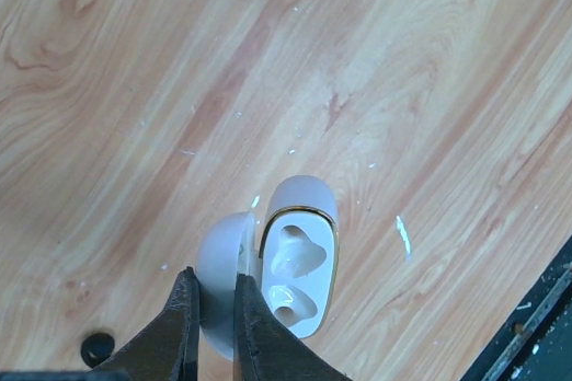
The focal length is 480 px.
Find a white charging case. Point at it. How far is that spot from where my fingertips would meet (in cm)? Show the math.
Where the fingertips would meet: pixel (219, 284), depth ≈ 14.9 cm
White charging case: pixel (295, 262), depth ≈ 14.0 cm
Ahead = object depth − fingertip depth = 14.0 − 14.9 = -0.9 cm
Right of the fingertips ≈ 2.2 cm
Down from the fingertips ≈ -0.8 cm
Straight-line distance = √(ahead² + right² + down²) = √((-0.9)² + 2.2² + (-0.8)²) = 2.5 cm
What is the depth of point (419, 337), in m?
0.34
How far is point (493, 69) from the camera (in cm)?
30.2
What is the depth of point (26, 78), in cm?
26.1
